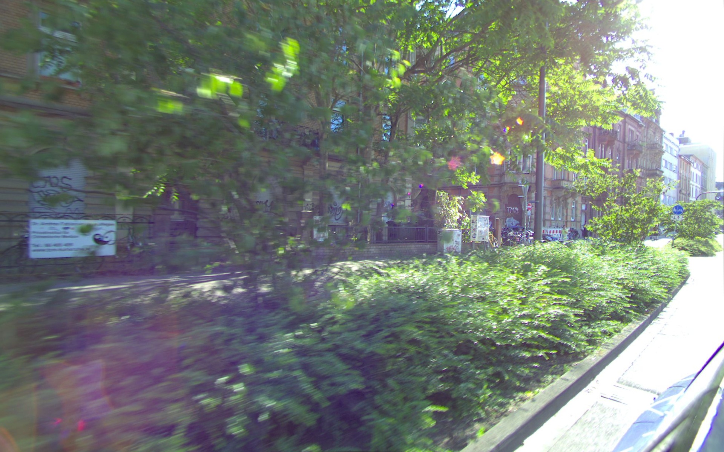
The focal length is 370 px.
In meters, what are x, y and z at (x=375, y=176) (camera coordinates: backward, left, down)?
(-3.47, -0.17, -0.41)

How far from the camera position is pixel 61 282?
271 inches

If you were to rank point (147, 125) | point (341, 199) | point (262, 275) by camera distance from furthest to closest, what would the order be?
point (262, 275) > point (341, 199) > point (147, 125)

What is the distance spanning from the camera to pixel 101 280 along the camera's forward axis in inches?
283

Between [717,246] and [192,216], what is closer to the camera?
[192,216]

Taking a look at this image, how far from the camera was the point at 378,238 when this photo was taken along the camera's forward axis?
1343 cm

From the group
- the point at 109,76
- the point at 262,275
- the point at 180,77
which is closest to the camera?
the point at 180,77

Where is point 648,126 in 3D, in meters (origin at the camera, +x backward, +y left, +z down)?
(-56.46, -43.91, -13.78)

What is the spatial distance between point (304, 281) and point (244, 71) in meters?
6.82

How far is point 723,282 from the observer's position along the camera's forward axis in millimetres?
9951

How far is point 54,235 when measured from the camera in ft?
23.4

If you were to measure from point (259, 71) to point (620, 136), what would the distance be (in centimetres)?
5315

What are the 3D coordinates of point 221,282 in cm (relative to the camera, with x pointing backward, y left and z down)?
(-756, 274, 118)

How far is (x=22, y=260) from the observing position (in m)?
7.58

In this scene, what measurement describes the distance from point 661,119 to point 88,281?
79875 mm

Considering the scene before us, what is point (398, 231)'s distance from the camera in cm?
1465

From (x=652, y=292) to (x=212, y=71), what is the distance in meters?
7.90

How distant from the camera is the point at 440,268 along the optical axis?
4.83 metres

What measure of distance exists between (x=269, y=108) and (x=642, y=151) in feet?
206

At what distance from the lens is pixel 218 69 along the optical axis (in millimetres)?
1306

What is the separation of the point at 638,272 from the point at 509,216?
27.4 meters

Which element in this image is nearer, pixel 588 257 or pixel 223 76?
pixel 223 76

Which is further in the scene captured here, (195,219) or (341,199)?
(341,199)
